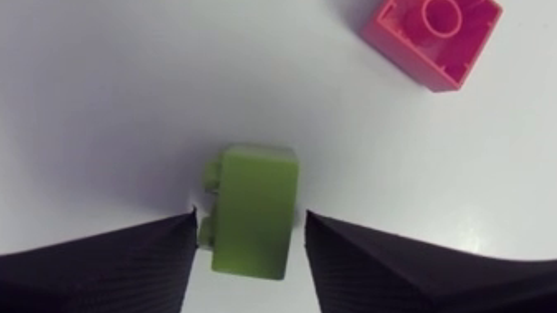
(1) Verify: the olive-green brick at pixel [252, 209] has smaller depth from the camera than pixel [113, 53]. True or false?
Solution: true
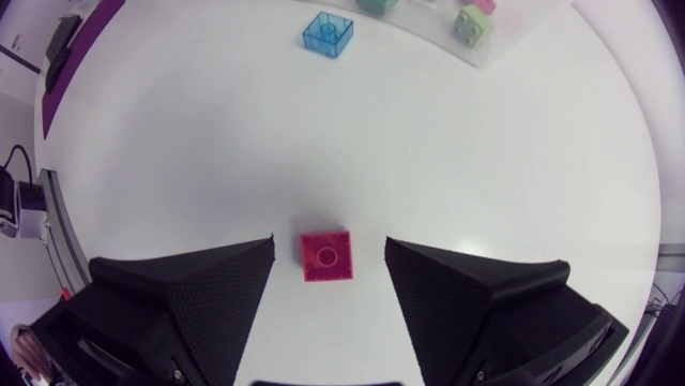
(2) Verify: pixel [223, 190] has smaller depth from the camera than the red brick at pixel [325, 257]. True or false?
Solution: false
